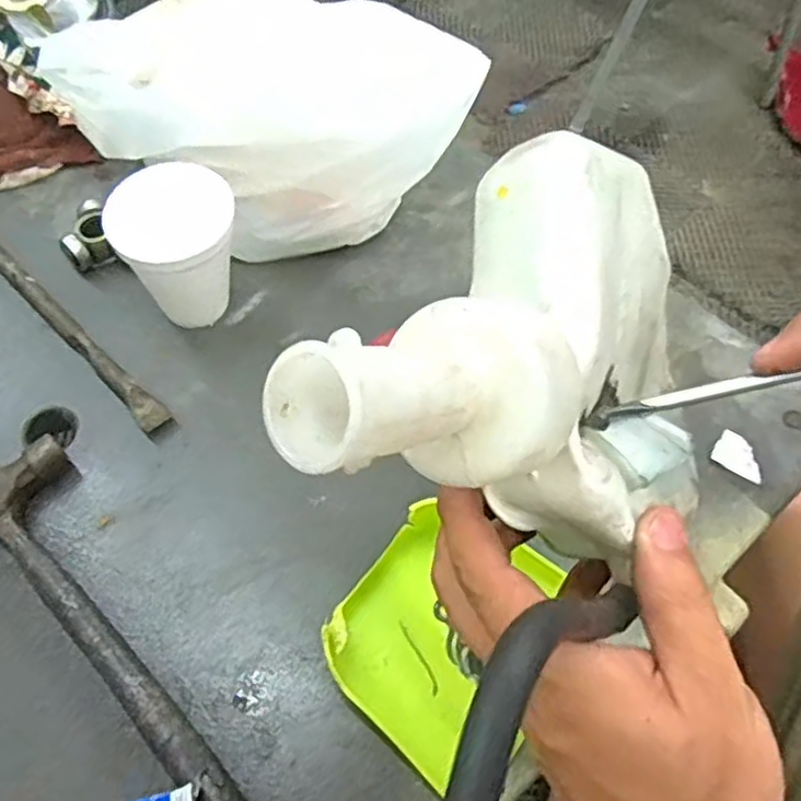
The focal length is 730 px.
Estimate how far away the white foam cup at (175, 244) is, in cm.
48.8
